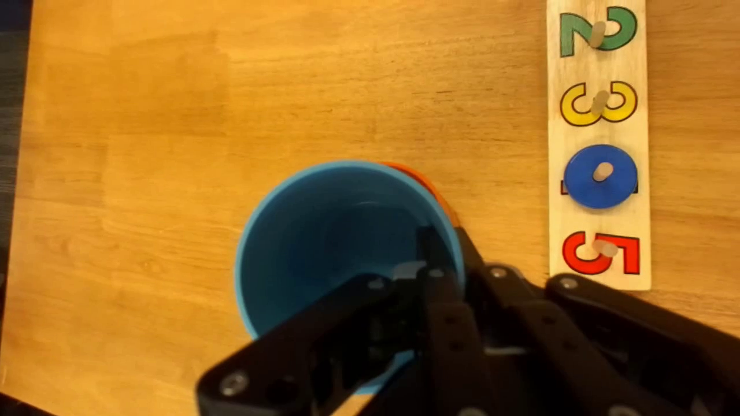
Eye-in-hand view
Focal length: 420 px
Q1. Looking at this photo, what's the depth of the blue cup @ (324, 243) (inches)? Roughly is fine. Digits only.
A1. 8

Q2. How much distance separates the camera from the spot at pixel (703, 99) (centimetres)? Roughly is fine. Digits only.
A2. 24

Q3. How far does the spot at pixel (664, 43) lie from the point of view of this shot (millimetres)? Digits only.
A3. 253

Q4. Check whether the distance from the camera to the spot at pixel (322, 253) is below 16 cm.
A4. No.

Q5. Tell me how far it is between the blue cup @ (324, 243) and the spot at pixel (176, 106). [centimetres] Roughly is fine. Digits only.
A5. 28

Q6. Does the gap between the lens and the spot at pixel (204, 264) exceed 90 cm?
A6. No.

